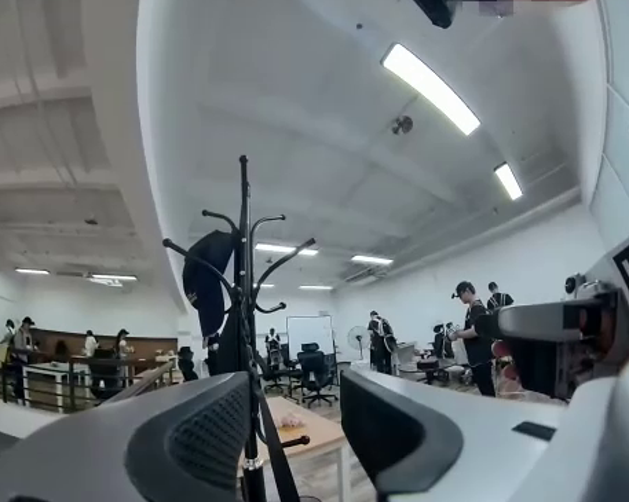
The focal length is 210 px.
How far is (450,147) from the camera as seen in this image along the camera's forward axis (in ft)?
8.206

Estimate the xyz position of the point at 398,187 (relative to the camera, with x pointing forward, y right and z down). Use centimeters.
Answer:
(327.2, 137.6, -105.0)

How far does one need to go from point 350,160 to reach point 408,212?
1.875 meters

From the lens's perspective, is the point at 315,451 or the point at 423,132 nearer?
the point at 315,451

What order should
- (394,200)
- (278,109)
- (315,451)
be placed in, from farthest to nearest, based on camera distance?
(394,200), (278,109), (315,451)

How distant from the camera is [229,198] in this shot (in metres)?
3.049

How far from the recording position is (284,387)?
388.5 centimetres

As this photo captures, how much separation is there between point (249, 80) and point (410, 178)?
8.454ft

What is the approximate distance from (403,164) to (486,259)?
269.2 centimetres

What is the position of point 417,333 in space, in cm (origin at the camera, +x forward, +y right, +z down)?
(451.0, 251.5, 194.0)

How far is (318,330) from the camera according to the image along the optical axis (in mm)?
3983

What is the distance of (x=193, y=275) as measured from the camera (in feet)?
1.360

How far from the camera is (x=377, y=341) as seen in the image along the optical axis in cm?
435.2

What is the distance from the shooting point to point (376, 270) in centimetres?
549.1

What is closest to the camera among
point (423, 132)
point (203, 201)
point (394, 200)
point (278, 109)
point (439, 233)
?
point (278, 109)

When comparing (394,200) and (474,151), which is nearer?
(474,151)

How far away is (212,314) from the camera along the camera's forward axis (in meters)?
0.404

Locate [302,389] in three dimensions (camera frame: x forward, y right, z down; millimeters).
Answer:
(3467, -208, 2671)

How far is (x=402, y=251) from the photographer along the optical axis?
4.917m

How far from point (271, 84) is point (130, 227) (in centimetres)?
336.0

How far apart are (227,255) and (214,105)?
212.4 centimetres

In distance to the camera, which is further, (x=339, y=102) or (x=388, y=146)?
(x=388, y=146)

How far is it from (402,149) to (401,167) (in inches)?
13.28
